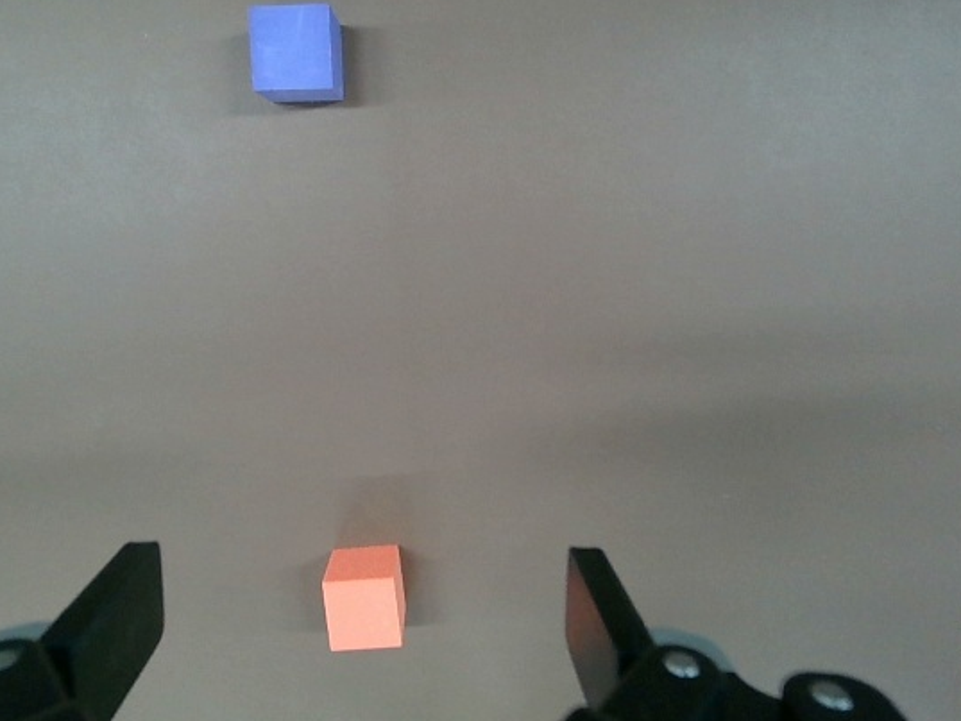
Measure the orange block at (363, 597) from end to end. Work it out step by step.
Physical span ≈ 8.7 cm
Edge pixels: (360, 545), (368, 651)
Span in pixels = √((368 − 360)² + (651 − 545)²) = 106 px
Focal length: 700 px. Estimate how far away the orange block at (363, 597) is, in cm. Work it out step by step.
Depth = focal length × physical span / span in pixels = 700 × 8.7 / 106 = 57.5 cm
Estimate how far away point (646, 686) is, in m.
0.101
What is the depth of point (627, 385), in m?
0.598
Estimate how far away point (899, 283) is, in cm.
57.8
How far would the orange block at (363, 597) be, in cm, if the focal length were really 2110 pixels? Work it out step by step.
Depth = focal length × physical span / span in pixels = 2110 × 8.7 / 106 = 173.2 cm
